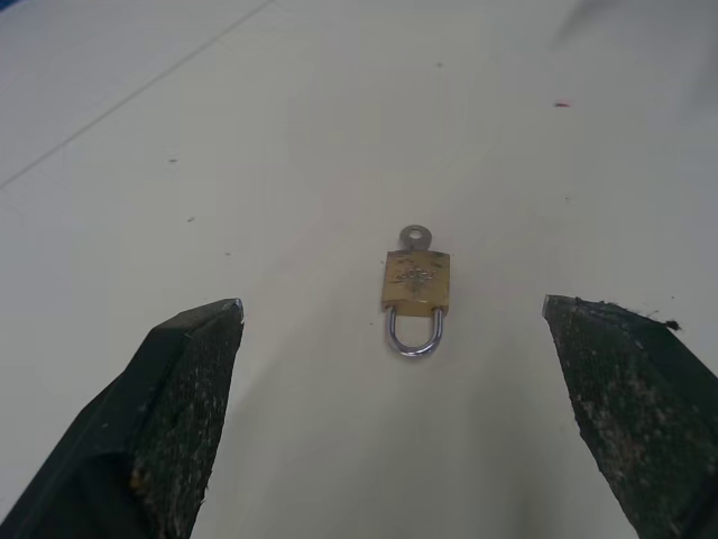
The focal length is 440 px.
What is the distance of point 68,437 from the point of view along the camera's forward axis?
5.9cm

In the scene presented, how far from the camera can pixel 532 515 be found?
10.3 cm

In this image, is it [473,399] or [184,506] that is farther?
[473,399]

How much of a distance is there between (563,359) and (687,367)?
0.104 ft

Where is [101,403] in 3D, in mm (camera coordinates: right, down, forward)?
(-36, 19, 61)

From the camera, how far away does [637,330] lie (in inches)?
2.86

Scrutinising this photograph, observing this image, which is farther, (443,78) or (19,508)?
(443,78)

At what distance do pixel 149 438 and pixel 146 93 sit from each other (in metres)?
0.262

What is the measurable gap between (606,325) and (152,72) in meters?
0.303

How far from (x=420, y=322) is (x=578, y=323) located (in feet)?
0.239

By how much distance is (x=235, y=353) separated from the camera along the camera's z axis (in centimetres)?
9.8

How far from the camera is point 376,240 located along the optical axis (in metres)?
0.177

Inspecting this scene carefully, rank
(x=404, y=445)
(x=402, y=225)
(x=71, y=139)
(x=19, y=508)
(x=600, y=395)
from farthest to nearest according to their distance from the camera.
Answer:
(x=71, y=139)
(x=402, y=225)
(x=404, y=445)
(x=600, y=395)
(x=19, y=508)

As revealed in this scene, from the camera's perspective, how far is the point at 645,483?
68 millimetres

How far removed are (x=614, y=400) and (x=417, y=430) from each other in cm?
6.5

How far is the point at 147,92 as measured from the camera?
26.4cm

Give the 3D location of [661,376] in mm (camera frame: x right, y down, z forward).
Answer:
(45, 15, 64)

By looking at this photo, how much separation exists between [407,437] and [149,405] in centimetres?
8.5

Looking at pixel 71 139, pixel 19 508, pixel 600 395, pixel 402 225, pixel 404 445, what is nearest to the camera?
pixel 19 508

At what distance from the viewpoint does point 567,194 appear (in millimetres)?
173

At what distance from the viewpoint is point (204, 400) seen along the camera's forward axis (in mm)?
79

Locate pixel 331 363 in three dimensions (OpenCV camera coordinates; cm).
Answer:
(-0.9, 3.1, 14.9)

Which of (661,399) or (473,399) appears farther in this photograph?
(473,399)
